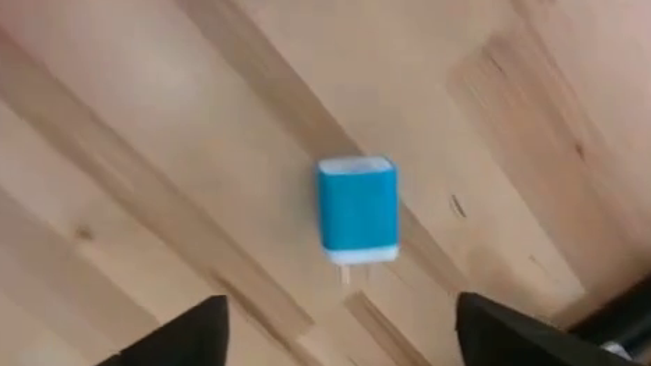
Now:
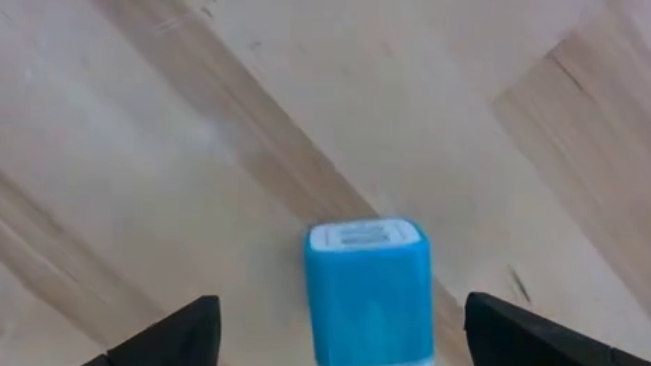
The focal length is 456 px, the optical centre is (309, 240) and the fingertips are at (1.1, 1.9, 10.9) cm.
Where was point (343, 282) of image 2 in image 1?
[343, 194]
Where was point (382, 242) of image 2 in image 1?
[367, 170]
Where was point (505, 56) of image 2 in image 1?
[451, 46]
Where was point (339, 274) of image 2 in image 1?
[340, 189]
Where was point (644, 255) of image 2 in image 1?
[538, 183]
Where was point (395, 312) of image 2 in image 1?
[374, 214]
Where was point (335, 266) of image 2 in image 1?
[337, 184]
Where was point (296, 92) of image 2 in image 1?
[309, 65]
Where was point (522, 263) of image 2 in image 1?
[457, 186]
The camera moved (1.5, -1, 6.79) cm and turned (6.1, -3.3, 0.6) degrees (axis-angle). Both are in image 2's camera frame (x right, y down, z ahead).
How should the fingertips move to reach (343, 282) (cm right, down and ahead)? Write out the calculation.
Match in image 1: (343, 194)
Lens distortion: small
Corrected for the turn = (343, 194) rotated by (-6.1, 3.3, -0.6) degrees = (369, 242)
Shift in y = 242 - 282 = -40 px
Pixels from centre = 242 - 240 = 2 px
Depth = (focal length * move down - pixels from centre * move ahead) / shift = (456 * (-1) - 2 * 6.79) / (-40) = (-456 - 13.58) / (-40) = -469.58 / (-40) = 11.7 cm
Right of the camera = (x - centre x) * depth / focal length = (343 - 309) * 11.7 / 456 = 0.9 cm
Down from the camera = (y - centre y) * depth / focal length = (282 - 240) * 11.7 / 456 = 1.1 cm
Offset = (right, down, depth) - fingertips = (0.9, 1.1, 11.7) - (1.1, 1.9, 10.9) = (-0.2, -0.8, 0.8) cm
Between the fingers? maybe
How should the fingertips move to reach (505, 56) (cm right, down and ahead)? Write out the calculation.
Match in image 1: (451, 46)
Lens distortion: small
Corrected for the turn = (451, 46) rotated by (-6.1, 3.3, -0.6) degrees = (472, 96)
Shift in y = 96 - 56 = 40 px
Pixels from centre = 96 - 240 = -144 px
Depth = (focal length * move down - pixels from centre * move ahead) / shift = (456 * (-1) - (-144) * 6.79) / 40 = (-456 - (-977.76)) / 40 = 521.76 / 40 = 13.0 cm
Right of the camera = (x - centre x) * depth / focal length = (505 - 309) * 13.0 / 456 = 5.6 cm
Down from the camera = (y - centre y) * depth / focal length = (56 - 240) * 13.0 / 456 = -5.2 cm
Offset = (right, down, depth) - fingertips = (5.6, -5.2, 13.0) - (1.1, 1.9, 10.9) = (4.5, -7.1, 2.1) cm
Between the fingers? no
